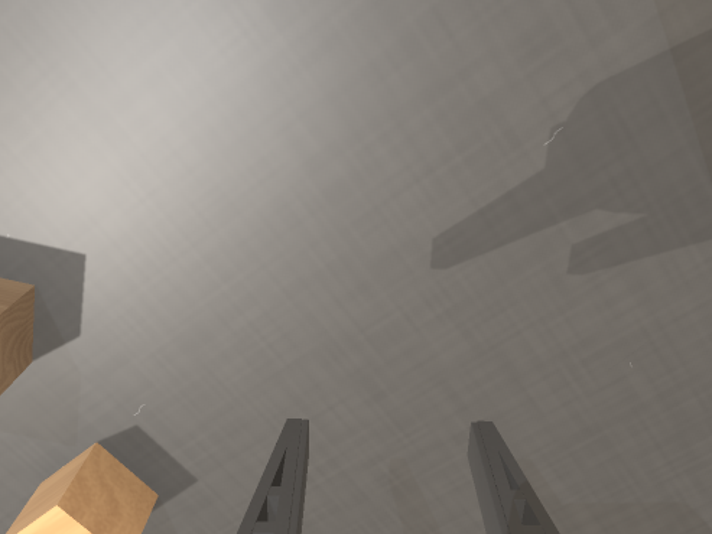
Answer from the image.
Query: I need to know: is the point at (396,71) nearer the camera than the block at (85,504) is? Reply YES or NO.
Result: YES
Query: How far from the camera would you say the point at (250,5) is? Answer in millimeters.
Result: about 170 mm
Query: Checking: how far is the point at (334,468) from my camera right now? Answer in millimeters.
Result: about 230 mm
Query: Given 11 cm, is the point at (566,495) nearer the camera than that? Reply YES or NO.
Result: NO
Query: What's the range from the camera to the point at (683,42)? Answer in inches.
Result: about 6.7 in
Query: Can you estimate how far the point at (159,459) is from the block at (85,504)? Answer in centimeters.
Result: about 2.9 cm
